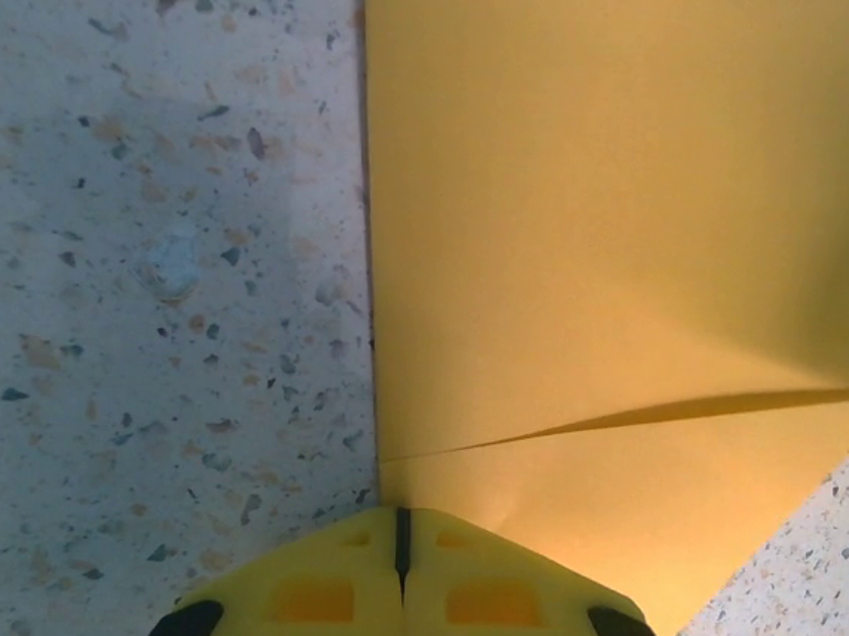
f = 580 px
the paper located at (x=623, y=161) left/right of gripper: Right
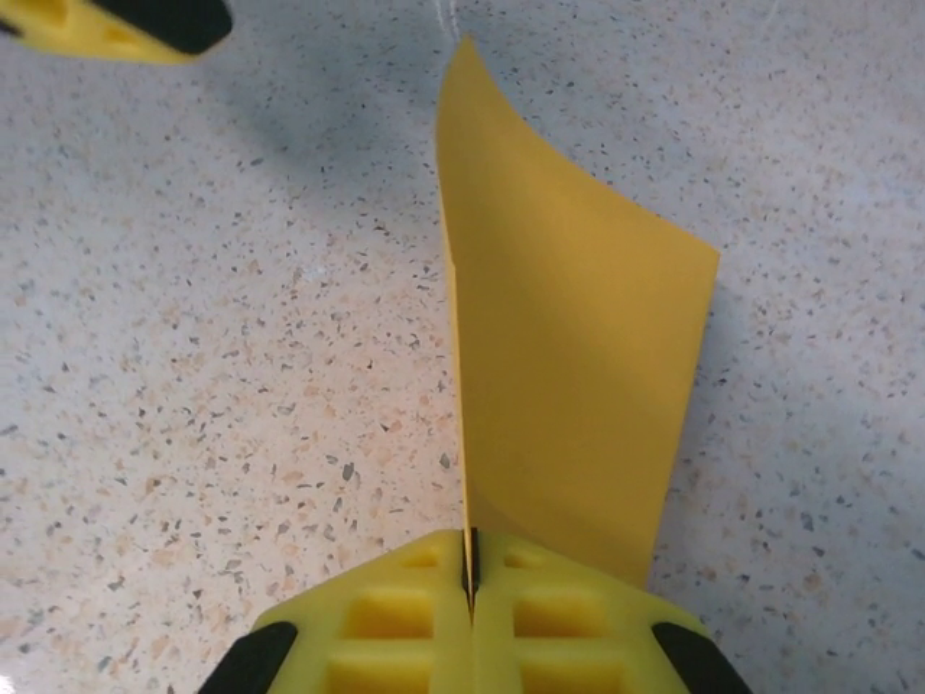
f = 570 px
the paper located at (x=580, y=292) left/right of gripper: Right
